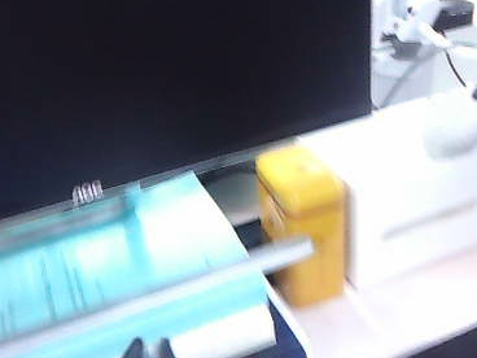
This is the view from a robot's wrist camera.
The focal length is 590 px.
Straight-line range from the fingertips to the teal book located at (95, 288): 42.7 cm.
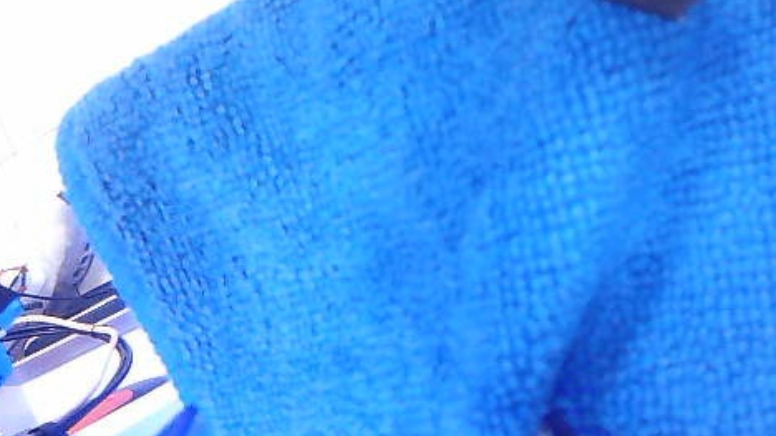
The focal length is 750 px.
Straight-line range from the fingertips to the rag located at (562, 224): 3.4 cm.
